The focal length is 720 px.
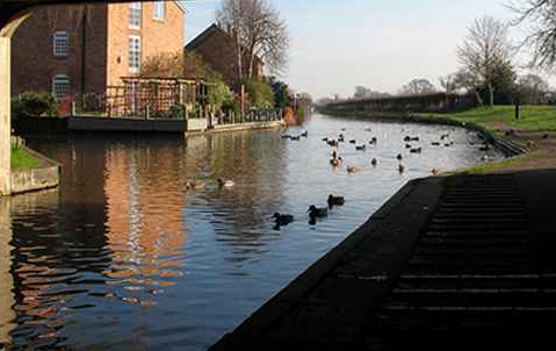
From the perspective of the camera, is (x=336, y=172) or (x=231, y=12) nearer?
(x=336, y=172)

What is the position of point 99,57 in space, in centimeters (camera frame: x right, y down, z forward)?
(-1108, -732, 4529)

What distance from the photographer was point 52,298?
7.73 meters

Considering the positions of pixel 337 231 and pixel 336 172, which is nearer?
pixel 337 231

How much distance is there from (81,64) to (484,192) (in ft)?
121

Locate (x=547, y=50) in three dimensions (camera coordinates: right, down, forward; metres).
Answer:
(9.35, -4.33, 24.62)

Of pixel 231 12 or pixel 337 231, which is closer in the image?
pixel 337 231

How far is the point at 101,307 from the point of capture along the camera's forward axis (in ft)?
24.1

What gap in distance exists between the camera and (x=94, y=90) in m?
45.7

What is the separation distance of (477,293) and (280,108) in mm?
65514

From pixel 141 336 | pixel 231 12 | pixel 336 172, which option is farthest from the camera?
pixel 231 12

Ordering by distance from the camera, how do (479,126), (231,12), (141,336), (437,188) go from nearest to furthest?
(141,336), (437,188), (479,126), (231,12)

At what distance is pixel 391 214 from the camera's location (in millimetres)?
10604

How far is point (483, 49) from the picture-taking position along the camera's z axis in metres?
71.5

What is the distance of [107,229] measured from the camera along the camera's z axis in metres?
11.9

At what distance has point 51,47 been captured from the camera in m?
46.4

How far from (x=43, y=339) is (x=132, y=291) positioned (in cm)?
170

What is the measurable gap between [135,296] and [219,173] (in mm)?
12926

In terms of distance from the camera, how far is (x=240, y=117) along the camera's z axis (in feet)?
174

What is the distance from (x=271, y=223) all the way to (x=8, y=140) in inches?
261

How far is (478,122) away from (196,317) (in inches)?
1910

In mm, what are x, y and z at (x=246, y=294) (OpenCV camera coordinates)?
(-331, 1264, 7791)

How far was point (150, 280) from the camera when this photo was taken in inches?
331
